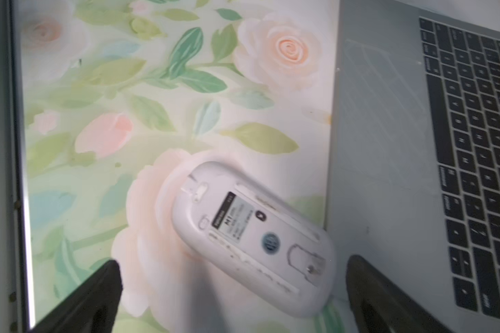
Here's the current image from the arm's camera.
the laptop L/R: right
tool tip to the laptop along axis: 0.086 m
